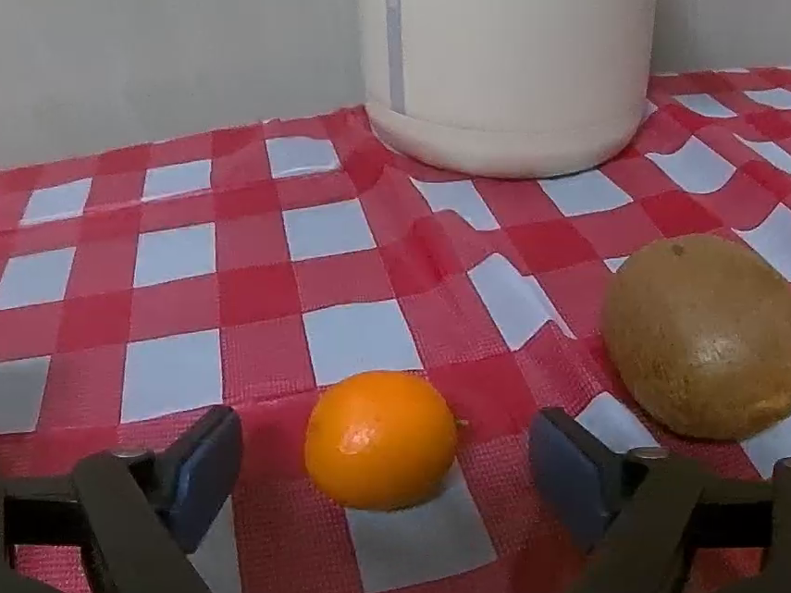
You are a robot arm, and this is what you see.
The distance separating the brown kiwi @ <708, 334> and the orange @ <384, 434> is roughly 7.5 cm.
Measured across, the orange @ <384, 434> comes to 3.2 cm.
